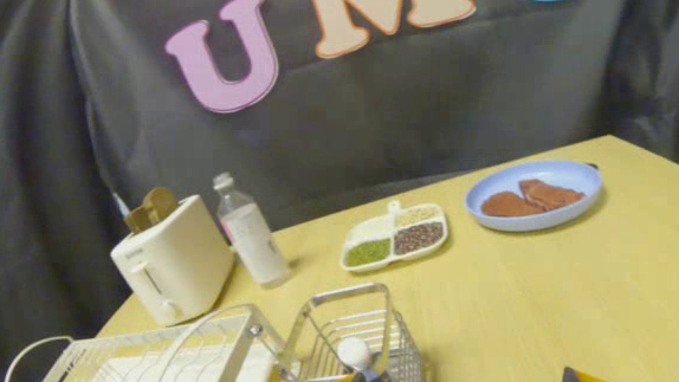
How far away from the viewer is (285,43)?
0.870 meters

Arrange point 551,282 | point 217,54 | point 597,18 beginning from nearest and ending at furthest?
1. point 551,282
2. point 597,18
3. point 217,54

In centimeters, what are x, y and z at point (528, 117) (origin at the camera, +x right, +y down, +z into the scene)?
(41.3, -20.2, 79.1)

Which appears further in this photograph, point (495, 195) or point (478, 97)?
point (478, 97)

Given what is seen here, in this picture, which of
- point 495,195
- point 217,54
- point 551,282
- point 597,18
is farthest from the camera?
point 217,54

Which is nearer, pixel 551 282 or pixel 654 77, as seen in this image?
pixel 551 282

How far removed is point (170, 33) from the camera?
3.005ft

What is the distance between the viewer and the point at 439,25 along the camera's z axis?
78.0 centimetres

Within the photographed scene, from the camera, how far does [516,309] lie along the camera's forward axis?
1.102ft

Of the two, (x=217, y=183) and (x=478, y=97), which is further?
(x=478, y=97)

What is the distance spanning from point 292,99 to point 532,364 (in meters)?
0.820

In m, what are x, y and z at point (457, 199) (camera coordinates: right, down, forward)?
(0.200, 0.015, 0.642)

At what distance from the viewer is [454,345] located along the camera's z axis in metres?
0.326

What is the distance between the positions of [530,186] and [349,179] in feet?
1.599

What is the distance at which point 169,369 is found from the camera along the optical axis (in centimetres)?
44.6

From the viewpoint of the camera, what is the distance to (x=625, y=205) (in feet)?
1.374

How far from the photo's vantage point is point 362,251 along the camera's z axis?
572 mm

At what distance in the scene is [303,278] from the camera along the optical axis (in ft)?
1.945

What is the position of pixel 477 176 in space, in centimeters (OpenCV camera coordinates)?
(26.1, -3.4, 71.0)

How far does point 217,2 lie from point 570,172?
950mm

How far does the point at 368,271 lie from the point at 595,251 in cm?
30.4

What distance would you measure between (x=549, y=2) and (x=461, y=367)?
865 mm

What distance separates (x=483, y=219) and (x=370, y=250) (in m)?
0.173
